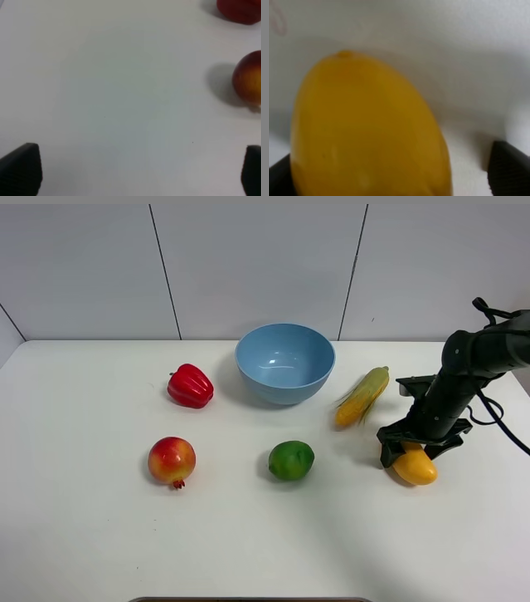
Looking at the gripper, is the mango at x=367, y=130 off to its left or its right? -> Left.
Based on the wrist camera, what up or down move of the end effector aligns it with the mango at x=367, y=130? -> 34 millimetres up.
